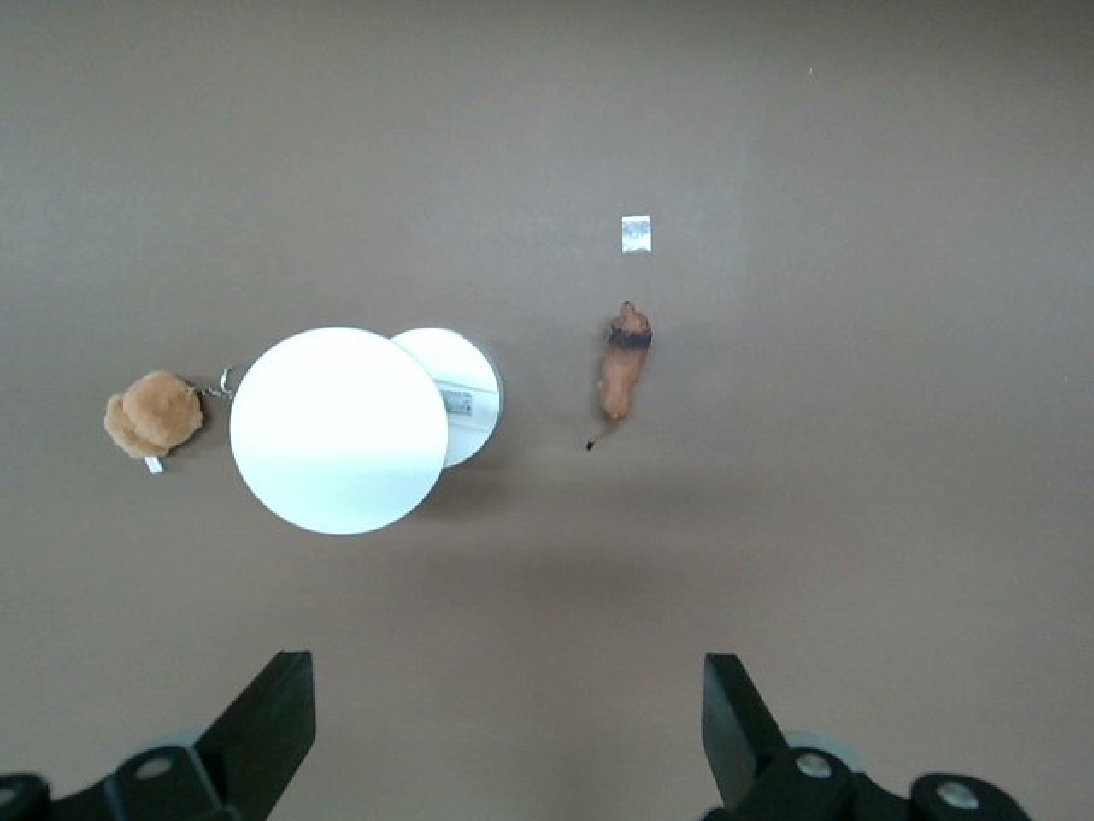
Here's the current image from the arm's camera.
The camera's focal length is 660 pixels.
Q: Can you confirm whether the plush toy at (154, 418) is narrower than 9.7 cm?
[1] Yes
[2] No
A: 1
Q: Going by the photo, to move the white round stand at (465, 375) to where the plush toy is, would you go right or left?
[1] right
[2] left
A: 2
